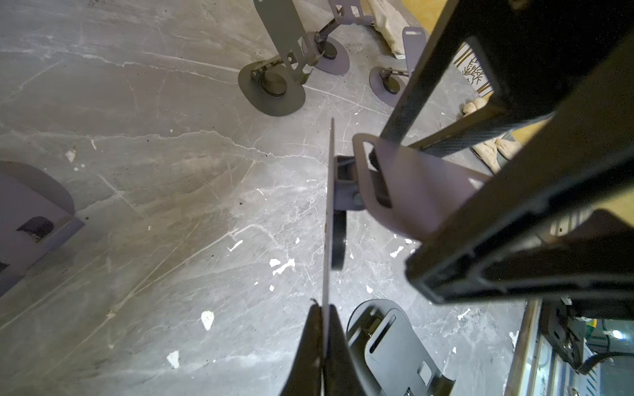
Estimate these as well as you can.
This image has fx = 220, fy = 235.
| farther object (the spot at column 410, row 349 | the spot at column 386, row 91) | The spot at column 386, row 91 |
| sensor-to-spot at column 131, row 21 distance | 25 cm |
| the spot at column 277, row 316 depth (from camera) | 20 cm |
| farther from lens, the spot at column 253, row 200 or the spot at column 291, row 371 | The spot at column 253, row 200 |
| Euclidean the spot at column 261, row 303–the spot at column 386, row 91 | 35 cm |
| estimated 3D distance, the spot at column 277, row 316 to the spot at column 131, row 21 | 33 cm |
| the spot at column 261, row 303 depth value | 20 cm |
